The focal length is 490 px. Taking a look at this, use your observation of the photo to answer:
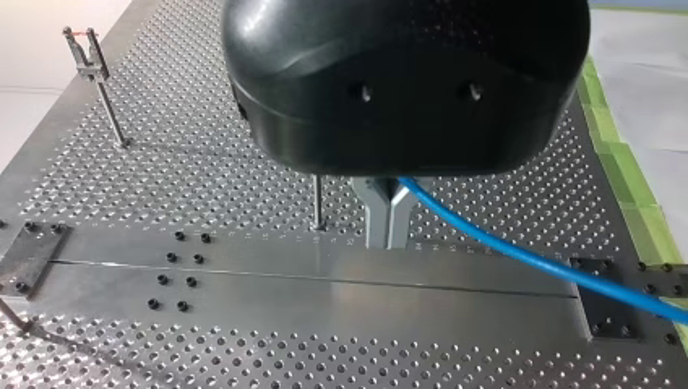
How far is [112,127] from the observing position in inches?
27.41

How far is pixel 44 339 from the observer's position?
1.590 feet

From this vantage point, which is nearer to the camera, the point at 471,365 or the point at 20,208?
the point at 471,365

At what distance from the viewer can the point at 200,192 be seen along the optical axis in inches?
24.48

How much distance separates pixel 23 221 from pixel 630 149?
0.795 metres

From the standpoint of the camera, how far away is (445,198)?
62.4cm

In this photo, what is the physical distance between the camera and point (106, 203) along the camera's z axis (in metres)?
0.605

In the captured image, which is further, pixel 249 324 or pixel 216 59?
pixel 216 59

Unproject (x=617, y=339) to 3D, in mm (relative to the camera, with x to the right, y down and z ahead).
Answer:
(270, 135, 497)

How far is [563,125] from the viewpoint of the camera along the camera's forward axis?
728mm

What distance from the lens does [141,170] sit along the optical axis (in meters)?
0.644

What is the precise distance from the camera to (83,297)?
20.37 inches

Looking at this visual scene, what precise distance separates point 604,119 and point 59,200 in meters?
0.765

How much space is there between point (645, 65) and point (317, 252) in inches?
27.02

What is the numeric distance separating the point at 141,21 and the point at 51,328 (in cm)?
61.3

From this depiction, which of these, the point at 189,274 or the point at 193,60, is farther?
the point at 193,60

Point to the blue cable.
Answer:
[487,235]

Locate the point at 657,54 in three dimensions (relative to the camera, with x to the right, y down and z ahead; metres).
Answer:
(0.552, -0.270, 0.880)
